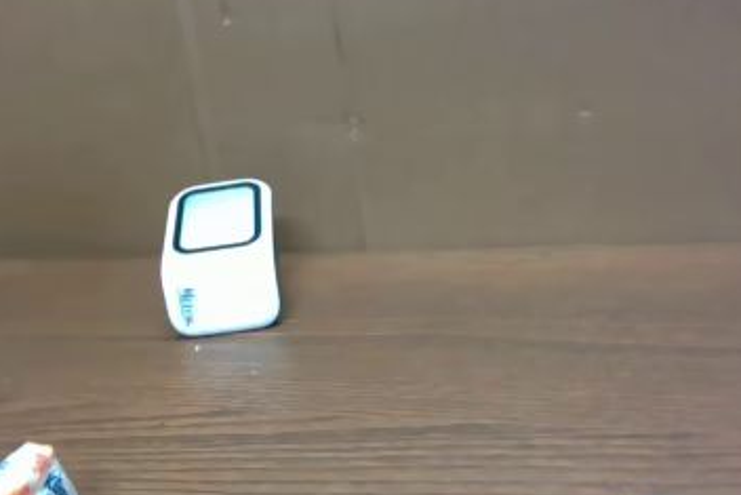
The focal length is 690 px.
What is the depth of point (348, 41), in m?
0.573
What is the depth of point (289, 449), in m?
0.404
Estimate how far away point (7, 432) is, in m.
0.464
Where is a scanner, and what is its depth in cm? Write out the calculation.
Location: (222, 258)
Edges: (160, 264), (276, 252)
Span in the image = √((276 - 160)² + (264 - 252)²) = 117 px
True span ≈ 9.1 cm
Depth = focal length · true span / span in the image = 690 · 9.1 / 117 = 53.7 cm
